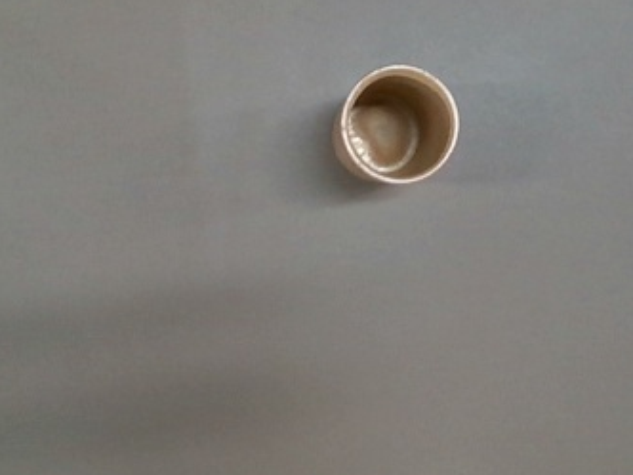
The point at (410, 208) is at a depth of 25 in.
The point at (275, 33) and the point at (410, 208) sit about 7 in from each other.
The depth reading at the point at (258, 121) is 25 in.
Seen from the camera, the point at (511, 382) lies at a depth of 26 in.
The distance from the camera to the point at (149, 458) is 26 in.
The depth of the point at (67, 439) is 26 in.
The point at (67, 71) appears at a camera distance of 24 in.
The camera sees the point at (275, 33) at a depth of 24 in.
